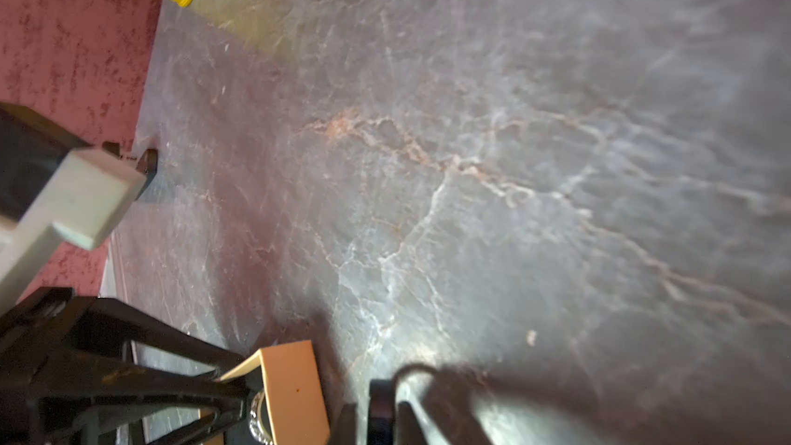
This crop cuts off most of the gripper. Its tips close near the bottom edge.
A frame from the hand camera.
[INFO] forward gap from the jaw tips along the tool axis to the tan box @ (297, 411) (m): 0.023
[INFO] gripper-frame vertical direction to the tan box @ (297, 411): down
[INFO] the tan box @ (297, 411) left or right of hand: left
